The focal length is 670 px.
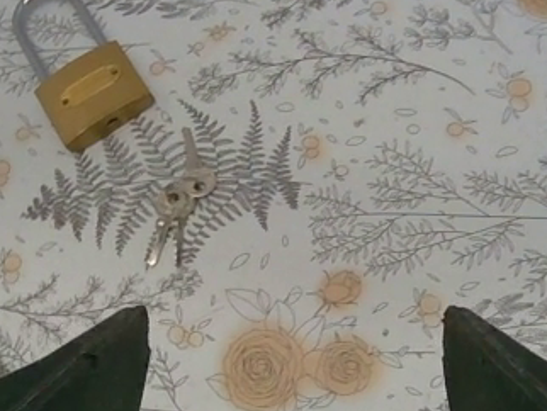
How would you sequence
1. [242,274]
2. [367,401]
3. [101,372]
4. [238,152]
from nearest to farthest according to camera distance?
[101,372], [367,401], [242,274], [238,152]

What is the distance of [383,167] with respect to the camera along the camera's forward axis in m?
0.357

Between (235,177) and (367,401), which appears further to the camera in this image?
(235,177)

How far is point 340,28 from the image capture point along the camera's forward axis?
1.285 feet

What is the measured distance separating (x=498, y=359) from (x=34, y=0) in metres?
0.409

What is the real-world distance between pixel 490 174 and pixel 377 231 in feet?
0.217

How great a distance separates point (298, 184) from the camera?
0.361 meters

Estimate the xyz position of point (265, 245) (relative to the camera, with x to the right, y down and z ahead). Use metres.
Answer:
(-0.004, 0.021, 0.352)

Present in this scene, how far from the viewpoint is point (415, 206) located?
34.6 cm

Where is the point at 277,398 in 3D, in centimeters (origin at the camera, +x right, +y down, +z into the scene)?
(0.2, 9.5, 32.3)

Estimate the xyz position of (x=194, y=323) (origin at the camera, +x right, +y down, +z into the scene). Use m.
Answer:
(-0.040, 0.061, 0.343)

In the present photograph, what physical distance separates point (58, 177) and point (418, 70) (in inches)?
8.38

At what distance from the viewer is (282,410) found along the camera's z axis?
32.1cm

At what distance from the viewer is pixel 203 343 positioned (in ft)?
1.112

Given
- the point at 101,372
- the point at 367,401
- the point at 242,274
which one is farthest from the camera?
the point at 242,274

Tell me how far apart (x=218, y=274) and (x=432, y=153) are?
130mm

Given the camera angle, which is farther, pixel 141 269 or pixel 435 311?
pixel 141 269

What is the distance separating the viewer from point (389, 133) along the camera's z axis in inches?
14.30

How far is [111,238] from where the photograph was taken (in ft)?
1.208

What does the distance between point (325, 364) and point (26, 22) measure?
285mm

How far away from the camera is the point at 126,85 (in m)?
0.383

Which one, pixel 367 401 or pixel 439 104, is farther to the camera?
pixel 439 104

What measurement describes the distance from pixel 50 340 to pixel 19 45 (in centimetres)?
18.9
